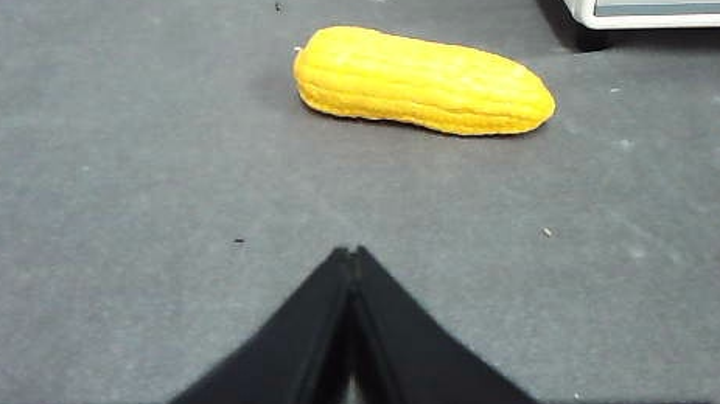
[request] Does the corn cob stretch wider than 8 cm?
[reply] nope
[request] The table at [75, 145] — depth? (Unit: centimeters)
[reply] 36.4
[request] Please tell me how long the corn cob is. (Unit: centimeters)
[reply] 13.6
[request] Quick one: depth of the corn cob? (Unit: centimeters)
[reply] 35.2
